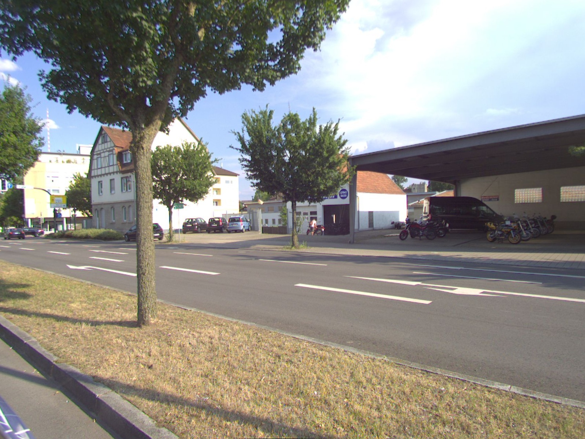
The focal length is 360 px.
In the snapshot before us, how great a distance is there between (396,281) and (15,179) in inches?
497

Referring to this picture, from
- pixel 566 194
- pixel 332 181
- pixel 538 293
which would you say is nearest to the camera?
pixel 538 293

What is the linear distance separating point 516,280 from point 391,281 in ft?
9.67

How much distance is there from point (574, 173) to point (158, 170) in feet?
107

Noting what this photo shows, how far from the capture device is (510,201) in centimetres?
3325

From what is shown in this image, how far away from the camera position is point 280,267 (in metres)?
11.8

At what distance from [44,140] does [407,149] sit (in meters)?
15.9

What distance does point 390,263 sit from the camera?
41.6 feet

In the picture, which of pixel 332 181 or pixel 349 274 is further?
pixel 332 181

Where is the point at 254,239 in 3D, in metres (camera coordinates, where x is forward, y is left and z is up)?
(28.87, 3.05, -1.52)

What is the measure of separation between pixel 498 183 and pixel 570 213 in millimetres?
5911

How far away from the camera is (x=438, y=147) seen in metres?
17.8

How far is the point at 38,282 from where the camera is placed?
850 centimetres

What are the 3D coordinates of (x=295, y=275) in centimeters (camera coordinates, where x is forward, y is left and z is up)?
(1007, -9, -149)

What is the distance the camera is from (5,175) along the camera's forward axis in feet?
38.0

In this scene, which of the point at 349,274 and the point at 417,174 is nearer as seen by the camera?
the point at 349,274

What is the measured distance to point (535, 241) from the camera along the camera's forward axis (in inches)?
738

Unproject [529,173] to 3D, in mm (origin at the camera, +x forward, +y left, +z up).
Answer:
(32151, -20443, 3879)

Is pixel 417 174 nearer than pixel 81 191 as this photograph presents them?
Yes

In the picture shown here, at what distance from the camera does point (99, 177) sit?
41.0 metres

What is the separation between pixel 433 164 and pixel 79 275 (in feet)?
62.5

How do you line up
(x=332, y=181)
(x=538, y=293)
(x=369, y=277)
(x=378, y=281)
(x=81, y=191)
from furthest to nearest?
(x=81, y=191), (x=332, y=181), (x=369, y=277), (x=378, y=281), (x=538, y=293)

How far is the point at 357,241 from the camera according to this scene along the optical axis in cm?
2214
